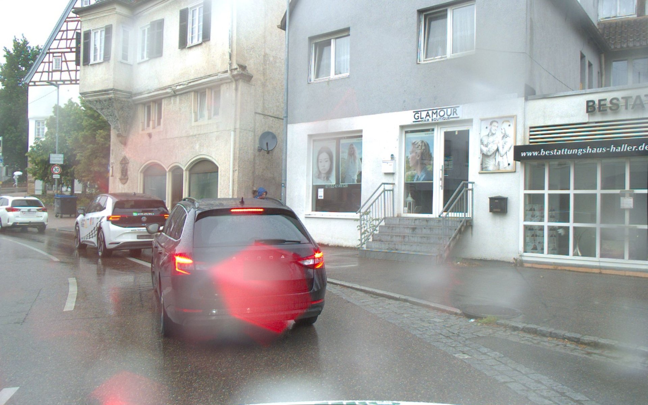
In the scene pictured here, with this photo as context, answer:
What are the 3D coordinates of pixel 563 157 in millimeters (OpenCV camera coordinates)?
(4980, -853, 11591)

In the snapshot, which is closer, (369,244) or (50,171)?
(369,244)

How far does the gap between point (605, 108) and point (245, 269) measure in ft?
30.6

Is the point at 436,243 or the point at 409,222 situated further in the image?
the point at 409,222

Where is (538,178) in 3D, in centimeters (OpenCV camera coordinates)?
(491, -46, 1278)

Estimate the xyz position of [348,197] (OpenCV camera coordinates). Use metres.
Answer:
(0.65, -0.04, 18.52)

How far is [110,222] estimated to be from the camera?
13078 millimetres

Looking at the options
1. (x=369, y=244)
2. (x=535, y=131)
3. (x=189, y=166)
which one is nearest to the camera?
(x=535, y=131)

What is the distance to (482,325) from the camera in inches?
264

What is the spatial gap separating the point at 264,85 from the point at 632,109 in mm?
12676

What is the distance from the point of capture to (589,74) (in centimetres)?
1908

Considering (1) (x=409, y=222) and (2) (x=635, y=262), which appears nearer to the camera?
(2) (x=635, y=262)

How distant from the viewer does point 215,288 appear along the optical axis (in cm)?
526

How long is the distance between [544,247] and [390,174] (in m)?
4.46

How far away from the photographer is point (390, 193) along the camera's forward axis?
14884 millimetres

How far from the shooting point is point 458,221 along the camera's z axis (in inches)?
507

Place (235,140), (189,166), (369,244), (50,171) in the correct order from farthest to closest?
1. (50,171)
2. (189,166)
3. (235,140)
4. (369,244)

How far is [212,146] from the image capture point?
20.3 meters

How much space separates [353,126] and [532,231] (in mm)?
5872

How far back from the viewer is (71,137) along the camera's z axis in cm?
4160

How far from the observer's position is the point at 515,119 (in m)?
12.7

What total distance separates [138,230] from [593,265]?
10.3m

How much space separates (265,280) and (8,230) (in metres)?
20.9
